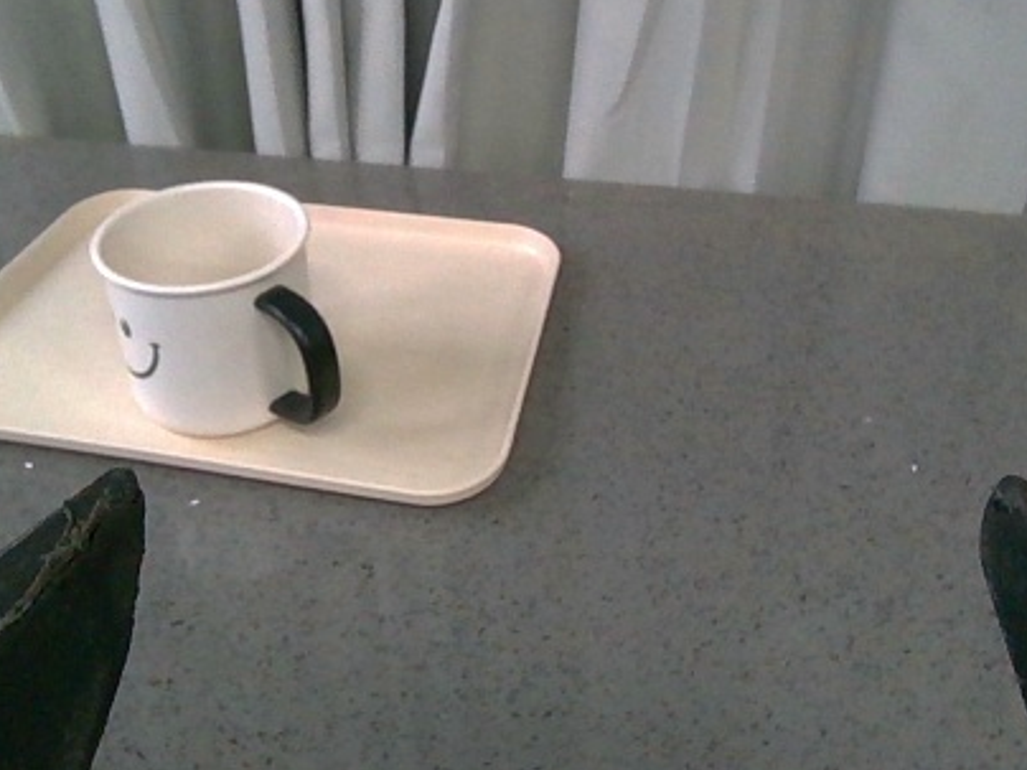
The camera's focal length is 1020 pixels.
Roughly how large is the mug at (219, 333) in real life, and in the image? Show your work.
Actual size ≈ 12.1 cm
Edge pixels: (188, 187), (241, 430)
Apparent size = √((241 − 188)² + (430 − 187)²) = 249 px
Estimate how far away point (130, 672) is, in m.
0.36
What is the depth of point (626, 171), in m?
0.67
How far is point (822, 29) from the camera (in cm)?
60.9
